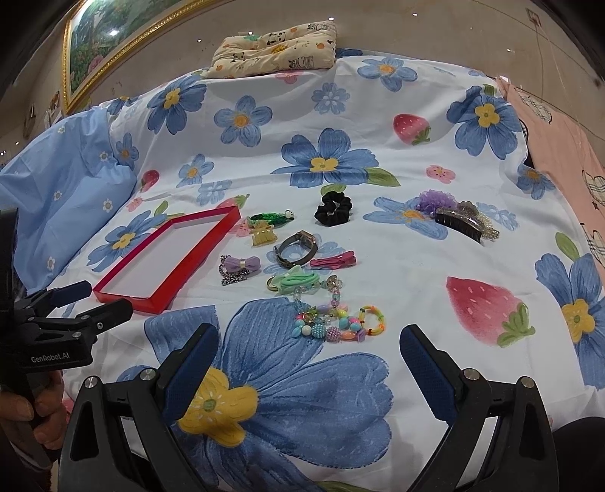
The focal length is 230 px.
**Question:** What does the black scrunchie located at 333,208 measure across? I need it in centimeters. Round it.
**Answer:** 5 cm

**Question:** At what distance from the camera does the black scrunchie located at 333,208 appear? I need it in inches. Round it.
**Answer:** 16 in

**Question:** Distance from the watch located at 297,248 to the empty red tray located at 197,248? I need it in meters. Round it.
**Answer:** 0.16 m

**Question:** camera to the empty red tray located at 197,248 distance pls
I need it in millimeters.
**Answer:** 343 mm

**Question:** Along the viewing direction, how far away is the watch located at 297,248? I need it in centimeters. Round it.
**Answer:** 35 cm

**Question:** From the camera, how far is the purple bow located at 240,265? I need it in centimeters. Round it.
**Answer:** 31 cm

